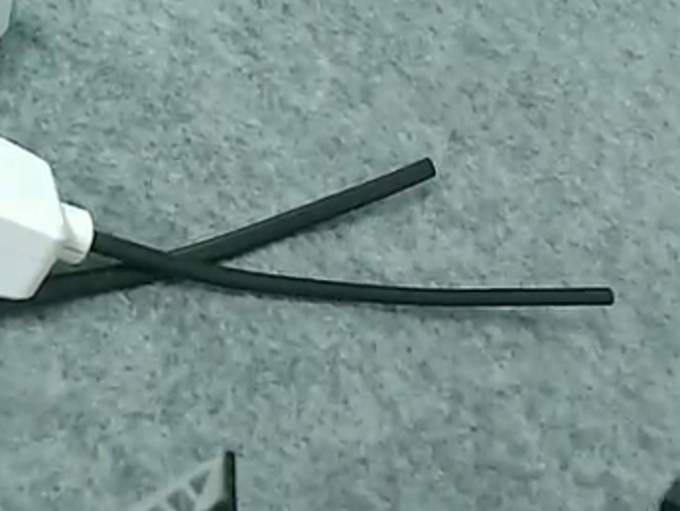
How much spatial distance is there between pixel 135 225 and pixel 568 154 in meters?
0.12

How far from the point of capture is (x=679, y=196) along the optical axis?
0.24 meters

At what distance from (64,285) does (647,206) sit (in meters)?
0.15

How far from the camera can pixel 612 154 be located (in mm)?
240

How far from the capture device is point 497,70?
0.24 meters

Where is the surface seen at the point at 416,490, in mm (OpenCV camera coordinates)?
(15, 45, 168)

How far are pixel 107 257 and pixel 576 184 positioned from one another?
0.12m

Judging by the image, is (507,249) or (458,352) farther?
(507,249)

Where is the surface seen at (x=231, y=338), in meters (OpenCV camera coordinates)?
(-0.021, 0.016, 0.167)

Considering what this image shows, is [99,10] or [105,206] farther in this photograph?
[99,10]

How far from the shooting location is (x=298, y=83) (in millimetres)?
205

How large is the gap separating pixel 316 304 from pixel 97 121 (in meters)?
0.06

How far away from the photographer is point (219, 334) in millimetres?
166

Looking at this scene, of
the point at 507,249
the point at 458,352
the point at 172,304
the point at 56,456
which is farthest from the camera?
the point at 507,249

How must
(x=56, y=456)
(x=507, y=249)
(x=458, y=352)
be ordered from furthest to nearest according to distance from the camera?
(x=507, y=249) > (x=458, y=352) > (x=56, y=456)

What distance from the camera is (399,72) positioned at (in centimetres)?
22.1

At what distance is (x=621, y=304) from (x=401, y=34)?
8.6cm

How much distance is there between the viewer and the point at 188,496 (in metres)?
0.12

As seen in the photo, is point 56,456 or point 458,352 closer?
point 56,456

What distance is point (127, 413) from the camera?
0.15 m

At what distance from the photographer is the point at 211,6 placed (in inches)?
8.05

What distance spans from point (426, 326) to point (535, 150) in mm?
66

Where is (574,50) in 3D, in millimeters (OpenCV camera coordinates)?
(65, -56, 254)
